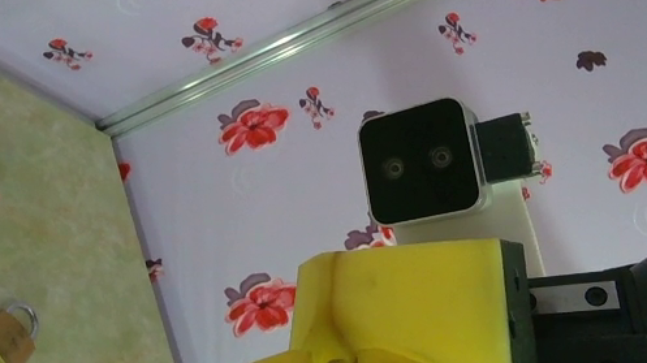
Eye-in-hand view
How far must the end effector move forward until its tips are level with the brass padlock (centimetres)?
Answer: 23 cm
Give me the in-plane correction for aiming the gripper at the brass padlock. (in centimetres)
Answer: 27 cm to the left, then 25 cm down
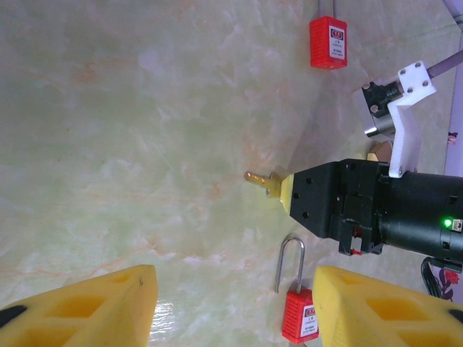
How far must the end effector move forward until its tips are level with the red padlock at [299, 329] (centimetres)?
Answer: 10 cm
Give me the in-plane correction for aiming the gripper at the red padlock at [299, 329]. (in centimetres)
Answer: 6 cm to the right, then 20 cm down
